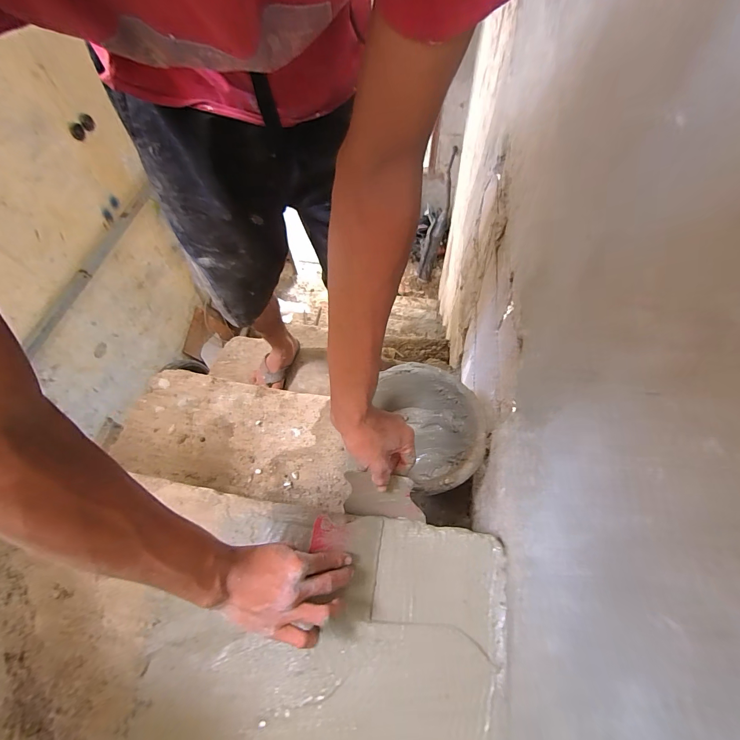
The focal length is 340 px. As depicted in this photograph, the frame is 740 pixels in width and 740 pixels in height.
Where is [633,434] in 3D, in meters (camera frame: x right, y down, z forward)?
(0.198, 0.048, 0.259)

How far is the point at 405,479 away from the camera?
46.3cm

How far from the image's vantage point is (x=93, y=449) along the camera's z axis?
0.974 ft

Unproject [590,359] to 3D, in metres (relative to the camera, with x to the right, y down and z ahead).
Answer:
(0.218, -0.011, 0.341)

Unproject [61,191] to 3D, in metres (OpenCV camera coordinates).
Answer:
(-1.246, -0.719, 1.392)

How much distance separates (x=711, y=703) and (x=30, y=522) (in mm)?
415

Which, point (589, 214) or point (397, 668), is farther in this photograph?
point (397, 668)

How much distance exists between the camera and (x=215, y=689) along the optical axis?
0.425m

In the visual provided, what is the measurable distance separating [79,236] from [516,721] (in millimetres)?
2020

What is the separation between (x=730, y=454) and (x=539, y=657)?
11.88 inches

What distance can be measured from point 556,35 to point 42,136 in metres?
1.747

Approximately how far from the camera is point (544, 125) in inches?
24.60

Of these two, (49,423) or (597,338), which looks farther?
(597,338)

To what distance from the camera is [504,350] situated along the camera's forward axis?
69.3 cm

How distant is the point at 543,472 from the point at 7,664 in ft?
2.247

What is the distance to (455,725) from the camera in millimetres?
405

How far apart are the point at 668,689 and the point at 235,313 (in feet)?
2.560

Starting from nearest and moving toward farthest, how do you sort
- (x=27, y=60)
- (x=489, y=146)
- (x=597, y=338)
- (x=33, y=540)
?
1. (x=33, y=540)
2. (x=597, y=338)
3. (x=489, y=146)
4. (x=27, y=60)

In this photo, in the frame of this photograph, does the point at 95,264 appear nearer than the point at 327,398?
No

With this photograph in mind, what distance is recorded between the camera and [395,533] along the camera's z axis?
0.501 m

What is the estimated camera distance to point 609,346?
311 millimetres

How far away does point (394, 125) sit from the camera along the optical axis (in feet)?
0.922

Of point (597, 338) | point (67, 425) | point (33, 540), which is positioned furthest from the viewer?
point (597, 338)
